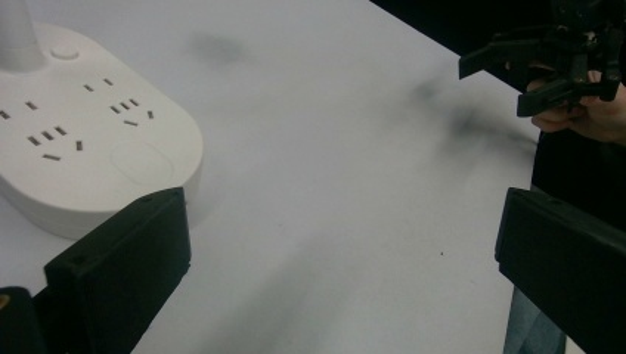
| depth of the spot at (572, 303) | 6.8 cm |
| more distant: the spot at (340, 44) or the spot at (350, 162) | the spot at (340, 44) |
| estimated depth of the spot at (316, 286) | 20.0 cm |
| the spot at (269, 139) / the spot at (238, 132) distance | 2.6 cm |
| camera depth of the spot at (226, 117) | 26.8 cm |
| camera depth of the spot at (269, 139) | 26.8 cm |
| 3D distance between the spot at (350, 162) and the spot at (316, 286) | 12.0 cm |
